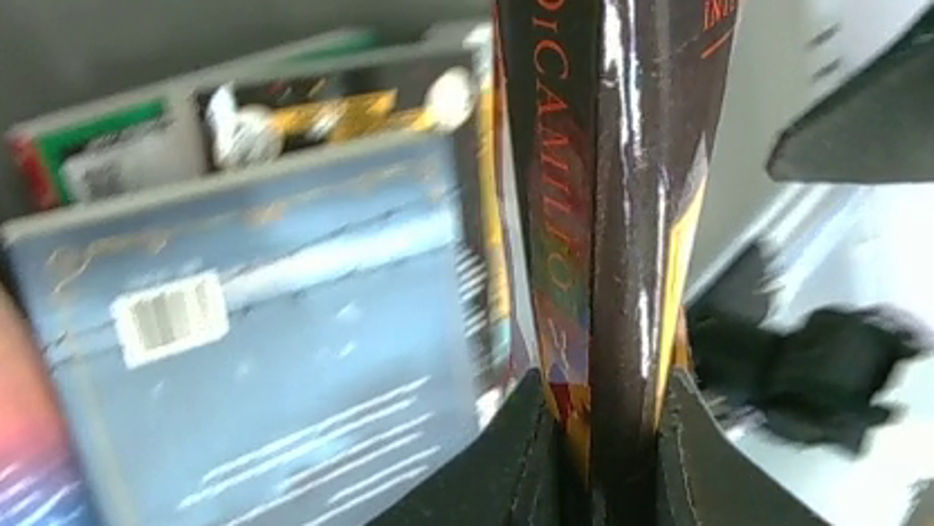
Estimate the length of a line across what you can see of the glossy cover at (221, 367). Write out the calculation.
True size ≈ 14.3 cm
Edges: (64, 404), (460, 312)
Size in pixels = sqrt((460 - 64)^2 + (404 - 312)^2) = 407 px
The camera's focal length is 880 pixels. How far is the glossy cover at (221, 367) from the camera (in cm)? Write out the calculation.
Depth = focal length * true size / size in pixels = 880 * 14.3 / 407 = 30.9 cm
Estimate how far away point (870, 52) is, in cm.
74.3
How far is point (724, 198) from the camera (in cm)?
62.1
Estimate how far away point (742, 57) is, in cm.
60.1
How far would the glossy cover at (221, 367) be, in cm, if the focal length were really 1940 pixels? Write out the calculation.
Depth = focal length * true size / size in pixels = 1940 * 14.3 / 407 = 68.2 cm
